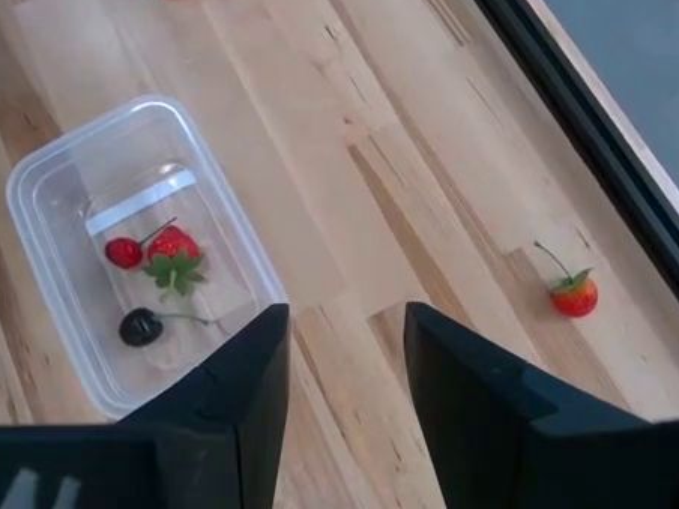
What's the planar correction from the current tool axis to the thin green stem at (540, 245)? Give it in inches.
5.7 in right / 2.5 in down
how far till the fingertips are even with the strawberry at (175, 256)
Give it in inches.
7.3 in
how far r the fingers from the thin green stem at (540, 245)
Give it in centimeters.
26.2 cm
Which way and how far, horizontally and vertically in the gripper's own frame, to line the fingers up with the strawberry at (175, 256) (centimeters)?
9.4 cm left / 6.1 cm down
